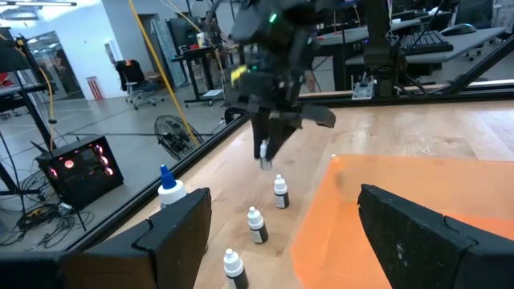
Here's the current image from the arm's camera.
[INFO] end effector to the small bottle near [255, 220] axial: 156 millimeters
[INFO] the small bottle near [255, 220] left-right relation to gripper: left
